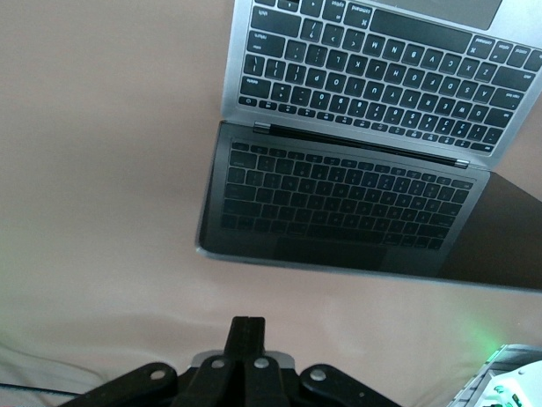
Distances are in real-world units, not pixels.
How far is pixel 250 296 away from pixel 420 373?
35.4 cm

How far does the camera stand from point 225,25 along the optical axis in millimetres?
288

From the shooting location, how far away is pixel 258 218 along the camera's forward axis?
0.18 meters

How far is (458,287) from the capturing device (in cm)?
47.7

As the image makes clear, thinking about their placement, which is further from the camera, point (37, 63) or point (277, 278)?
point (277, 278)

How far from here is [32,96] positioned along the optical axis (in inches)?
11.99

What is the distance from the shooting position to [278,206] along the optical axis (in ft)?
0.66

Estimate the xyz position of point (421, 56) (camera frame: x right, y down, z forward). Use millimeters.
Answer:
(135, -132, 307)

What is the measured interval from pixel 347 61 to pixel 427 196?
13.8 cm

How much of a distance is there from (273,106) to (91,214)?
9.07 inches

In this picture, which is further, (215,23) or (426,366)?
(426,366)

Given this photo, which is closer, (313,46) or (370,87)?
(313,46)

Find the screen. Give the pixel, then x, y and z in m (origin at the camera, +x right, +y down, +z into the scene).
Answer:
(337, 204), at (0.043, 0.001, 0.221)

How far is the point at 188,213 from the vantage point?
380 mm

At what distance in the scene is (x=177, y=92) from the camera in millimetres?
313

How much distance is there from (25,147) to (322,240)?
31.3 cm

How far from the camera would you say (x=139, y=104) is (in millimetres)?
316

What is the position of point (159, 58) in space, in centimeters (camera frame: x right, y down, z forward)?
(-9.7, -12.6, 29.7)
